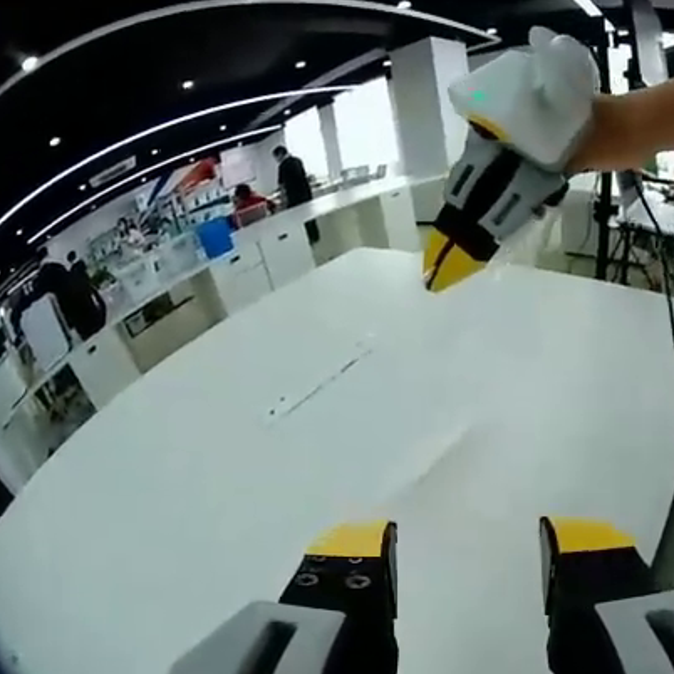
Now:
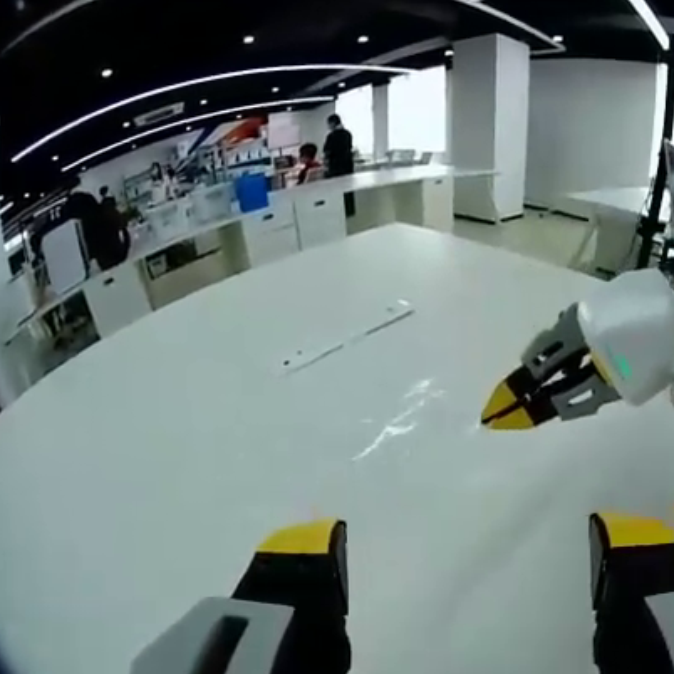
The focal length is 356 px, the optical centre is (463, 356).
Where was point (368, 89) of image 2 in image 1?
[313, 112]
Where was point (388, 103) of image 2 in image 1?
[335, 122]
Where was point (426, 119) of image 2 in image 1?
[375, 132]
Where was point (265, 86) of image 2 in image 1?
[213, 126]
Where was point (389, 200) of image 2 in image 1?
[351, 220]
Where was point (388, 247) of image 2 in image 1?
[355, 275]
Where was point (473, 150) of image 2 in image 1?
[426, 155]
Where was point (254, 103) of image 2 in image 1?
[204, 144]
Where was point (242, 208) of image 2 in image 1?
[208, 255]
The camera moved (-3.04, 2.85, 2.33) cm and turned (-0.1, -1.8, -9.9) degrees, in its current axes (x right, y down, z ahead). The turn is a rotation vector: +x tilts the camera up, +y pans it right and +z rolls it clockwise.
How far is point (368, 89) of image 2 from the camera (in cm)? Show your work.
Match in image 1: (313, 112)
Lens distortion: too large to triangulate
Depth ≈ 485.6 cm
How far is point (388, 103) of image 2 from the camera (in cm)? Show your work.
Match in image 1: (335, 122)
Lens distortion: too large to triangulate
Depth ≈ 482.2 cm
